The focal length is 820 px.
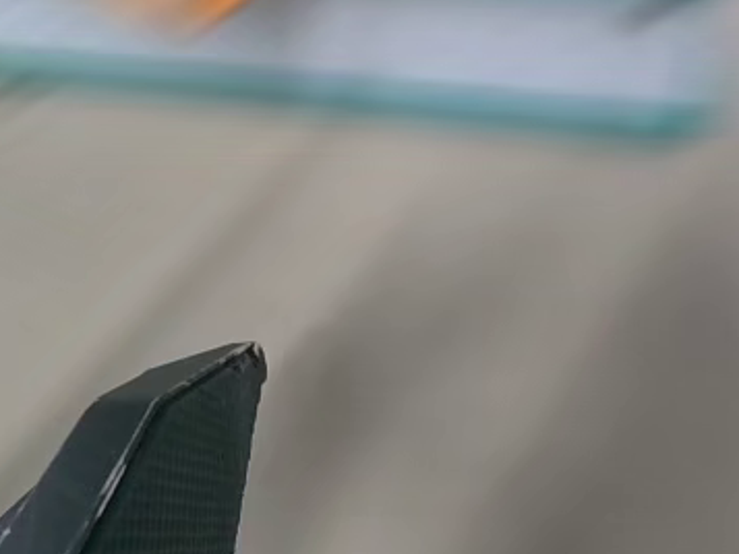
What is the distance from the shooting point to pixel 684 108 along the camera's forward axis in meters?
0.13

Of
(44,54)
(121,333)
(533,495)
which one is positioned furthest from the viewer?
(44,54)

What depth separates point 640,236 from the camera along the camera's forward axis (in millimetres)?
119

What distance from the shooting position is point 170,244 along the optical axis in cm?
13.7

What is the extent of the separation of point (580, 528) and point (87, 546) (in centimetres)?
5.8

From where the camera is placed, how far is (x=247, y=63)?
0.15 meters

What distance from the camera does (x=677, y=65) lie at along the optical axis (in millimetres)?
131

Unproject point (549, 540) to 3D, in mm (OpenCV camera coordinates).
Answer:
(22, 32, 96)

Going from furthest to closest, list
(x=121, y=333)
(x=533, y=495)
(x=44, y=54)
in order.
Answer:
(x=44, y=54) → (x=121, y=333) → (x=533, y=495)

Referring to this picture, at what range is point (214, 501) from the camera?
0.279ft

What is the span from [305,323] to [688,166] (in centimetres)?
6.4

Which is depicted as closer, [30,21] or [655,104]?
[655,104]

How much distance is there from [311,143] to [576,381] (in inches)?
2.47

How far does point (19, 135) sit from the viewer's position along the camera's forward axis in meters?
0.16

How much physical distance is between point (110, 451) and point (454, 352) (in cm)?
5.5

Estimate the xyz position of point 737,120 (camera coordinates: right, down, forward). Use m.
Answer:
(0.059, -0.025, 0.125)

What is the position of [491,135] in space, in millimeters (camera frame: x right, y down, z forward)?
(21, -24, 135)

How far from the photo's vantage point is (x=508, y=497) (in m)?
0.10

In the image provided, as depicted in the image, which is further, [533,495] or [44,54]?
[44,54]

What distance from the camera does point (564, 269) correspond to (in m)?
0.12

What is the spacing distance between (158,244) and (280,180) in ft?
0.07

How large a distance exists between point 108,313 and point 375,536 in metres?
0.06

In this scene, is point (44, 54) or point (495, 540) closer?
point (495, 540)
